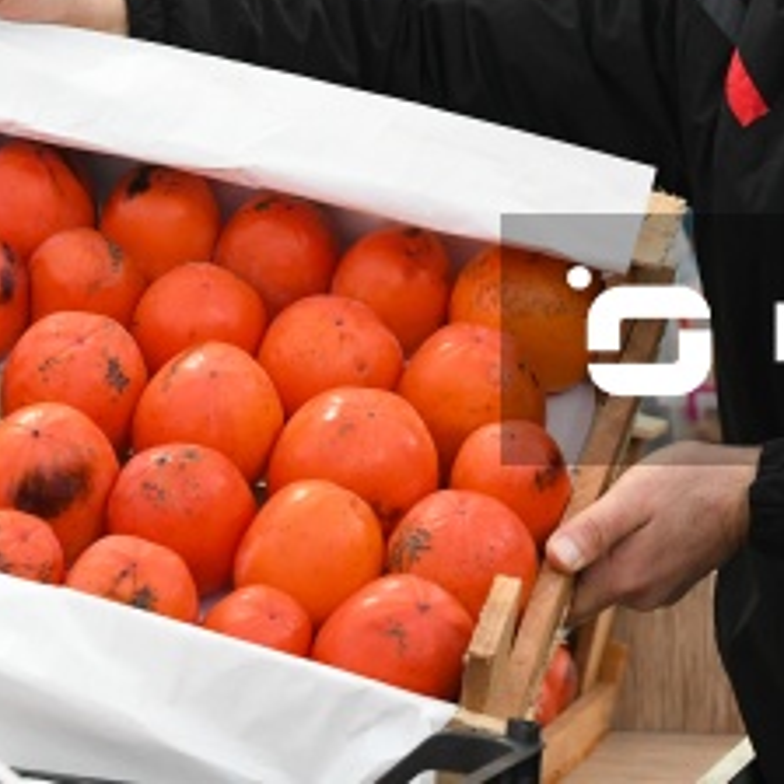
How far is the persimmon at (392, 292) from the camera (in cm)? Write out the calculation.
Opposite edges: (350, 246), (445, 322)
Physical size: about 10.2 cm
Apparent size = sqrt((445 - 350)^2 + (322 - 246)^2) = 122 px
Focal length: about 2660 px
Distance from the camera = focal length * physical size / apparent size = 2660 * 10.2 / 122 = 222.4 cm
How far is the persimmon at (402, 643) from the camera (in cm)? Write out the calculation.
Opposite edges: (318, 628), (462, 674)
Physical size: about 11.0 cm
Apparent size = sqrt((462 - 318)^2 + (674 - 628)^2) = 151 px
Distance from the camera = focal length * physical size / apparent size = 2660 * 11.0 / 151 = 193.8 cm
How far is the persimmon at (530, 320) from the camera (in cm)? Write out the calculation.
Opposite edges: (545, 256), (546, 393)
Physical size: about 11.3 cm
Apparent size = sqrt((546 - 545)^2 + (393 - 256)^2) = 137 px
Distance from the camera = focal length * physical size / apparent size = 2660 * 11.3 / 137 = 219.4 cm
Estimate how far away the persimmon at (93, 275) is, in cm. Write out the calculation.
Opposite edges: (28, 278), (143, 278)
Physical size: about 9.7 cm
Apparent size = 143 - 28 = 115 px
Distance from the camera = focal length * physical size / apparent size = 2660 * 9.7 / 115 = 224.4 cm
